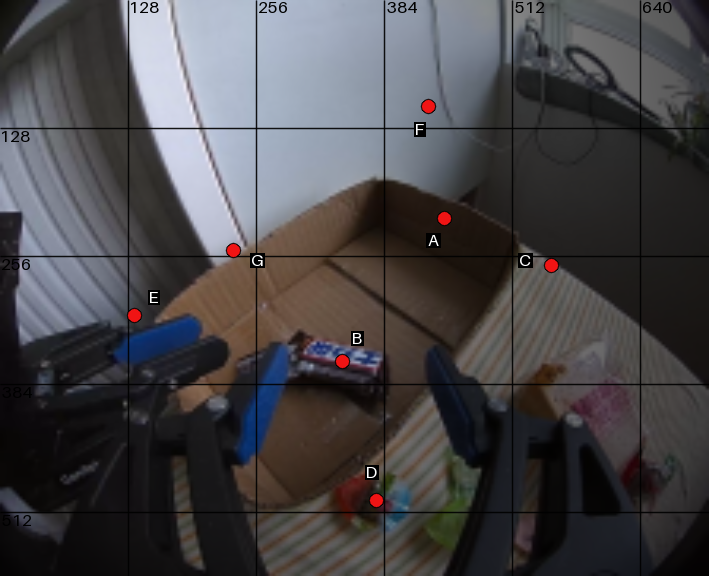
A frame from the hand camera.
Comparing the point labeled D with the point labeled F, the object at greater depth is the point labeled F.
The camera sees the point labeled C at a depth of 25.5 centimeters.
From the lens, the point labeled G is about 26.2 centimeters away.
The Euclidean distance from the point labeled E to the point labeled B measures 36.4 centimeters.
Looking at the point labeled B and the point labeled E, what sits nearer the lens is the point labeled B.
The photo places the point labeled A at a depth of 25.0 centimeters.
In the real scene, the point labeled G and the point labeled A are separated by 20.9 centimeters, point to point.
